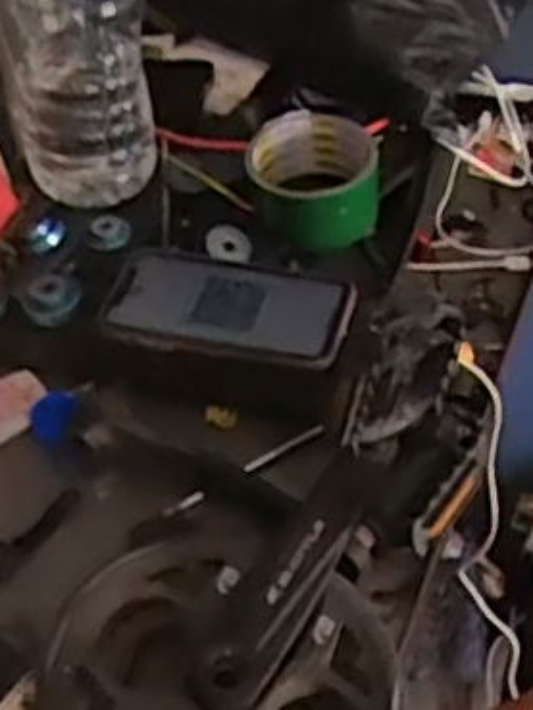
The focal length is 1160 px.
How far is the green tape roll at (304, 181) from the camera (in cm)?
77.6
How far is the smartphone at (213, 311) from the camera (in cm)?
72.8
